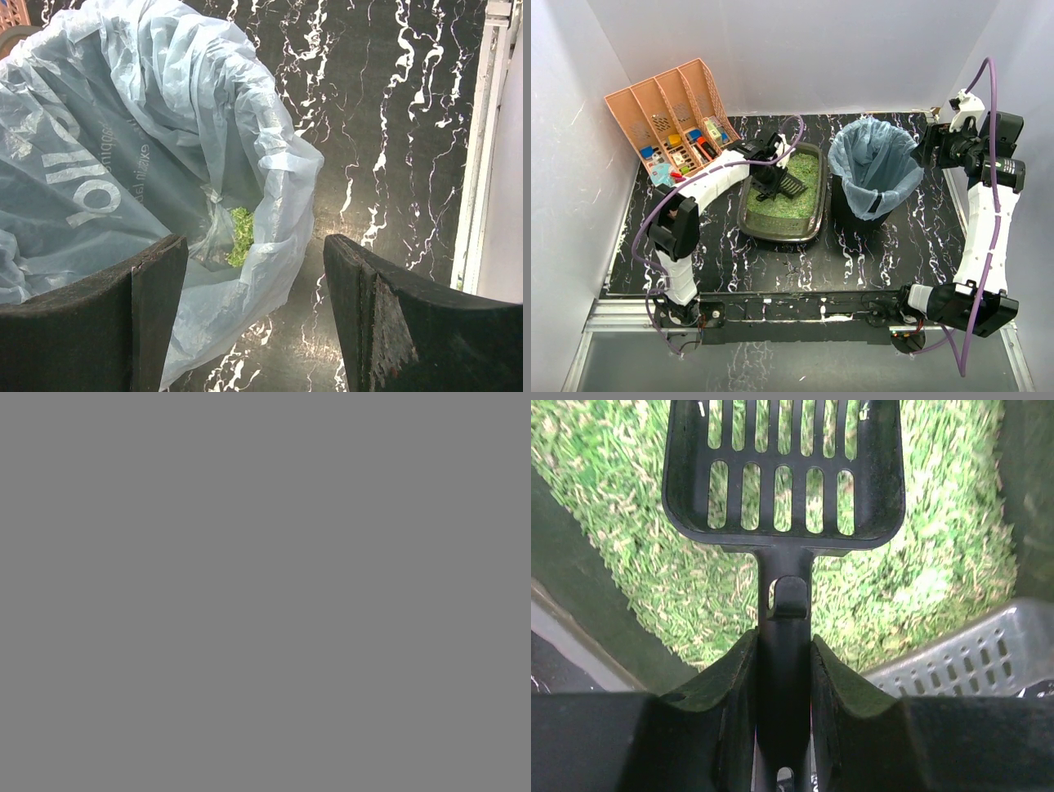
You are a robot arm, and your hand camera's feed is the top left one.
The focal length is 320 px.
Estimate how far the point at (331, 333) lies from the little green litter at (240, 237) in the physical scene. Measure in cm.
~17.4 centimeters
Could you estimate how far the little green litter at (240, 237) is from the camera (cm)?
~43.0 centimeters
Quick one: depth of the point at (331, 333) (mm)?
~420 millimeters
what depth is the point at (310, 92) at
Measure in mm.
~477 millimeters
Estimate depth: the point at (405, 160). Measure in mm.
~442 millimeters
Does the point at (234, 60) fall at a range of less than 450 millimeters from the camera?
yes
